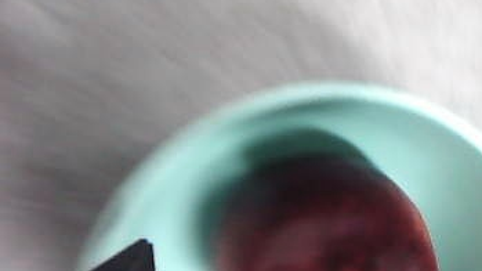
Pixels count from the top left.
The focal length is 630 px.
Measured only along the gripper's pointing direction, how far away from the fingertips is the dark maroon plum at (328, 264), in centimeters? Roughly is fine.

2 cm.

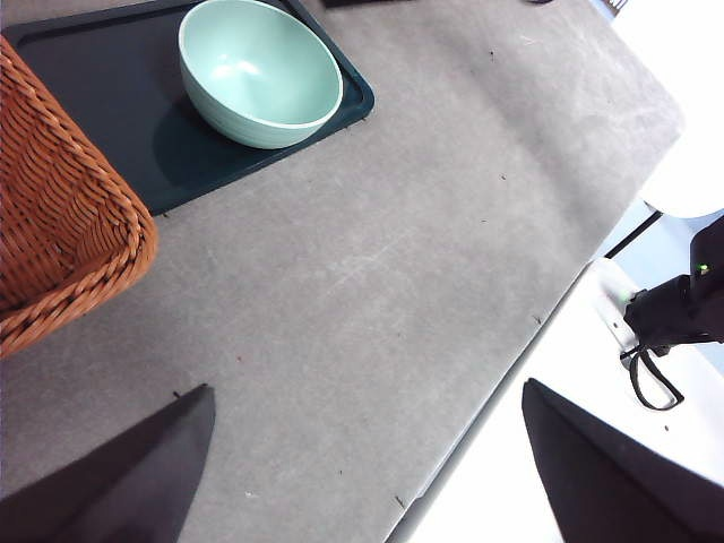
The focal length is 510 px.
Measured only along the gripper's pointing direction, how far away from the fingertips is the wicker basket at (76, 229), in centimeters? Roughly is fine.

18 cm.

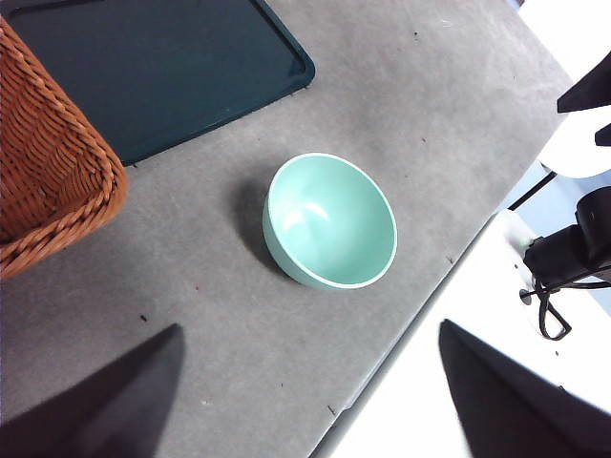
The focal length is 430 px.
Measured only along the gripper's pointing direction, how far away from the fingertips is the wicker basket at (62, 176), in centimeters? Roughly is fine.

17 cm.

